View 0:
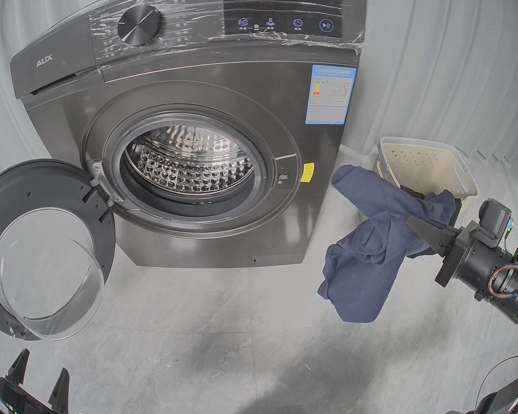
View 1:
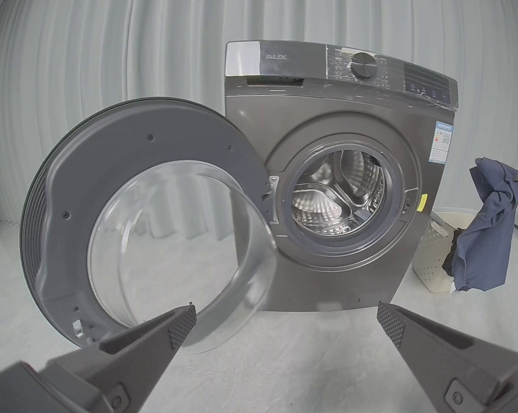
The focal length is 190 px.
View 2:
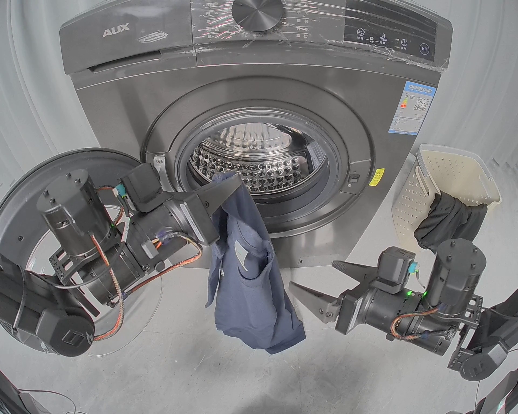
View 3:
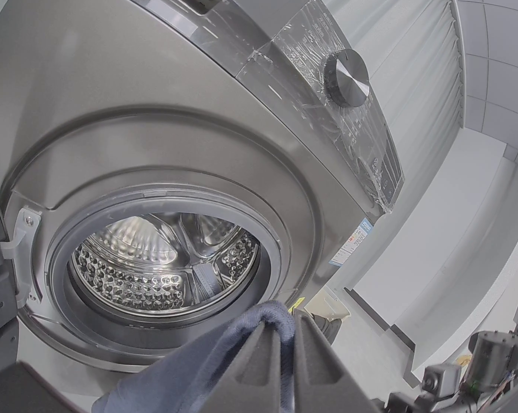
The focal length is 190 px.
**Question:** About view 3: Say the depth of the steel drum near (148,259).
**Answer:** 49.7 cm

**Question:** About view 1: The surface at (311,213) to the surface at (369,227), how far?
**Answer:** 28.4 cm

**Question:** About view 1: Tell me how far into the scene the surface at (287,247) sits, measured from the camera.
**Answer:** 54.5 cm

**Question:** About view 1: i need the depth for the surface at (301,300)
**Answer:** 63.2 cm

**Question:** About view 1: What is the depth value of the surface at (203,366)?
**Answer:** 49.5 cm

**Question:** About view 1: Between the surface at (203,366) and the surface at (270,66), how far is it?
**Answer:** 83.3 cm

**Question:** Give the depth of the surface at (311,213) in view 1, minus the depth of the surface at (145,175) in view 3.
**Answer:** 63.7 cm

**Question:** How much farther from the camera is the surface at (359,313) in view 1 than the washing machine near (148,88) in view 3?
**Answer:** 51.6 cm

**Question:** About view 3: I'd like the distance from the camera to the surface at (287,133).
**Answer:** 17.5 cm

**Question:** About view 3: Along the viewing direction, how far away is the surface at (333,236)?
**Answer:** 30.3 cm

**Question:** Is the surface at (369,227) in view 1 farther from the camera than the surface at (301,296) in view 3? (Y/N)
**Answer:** Y

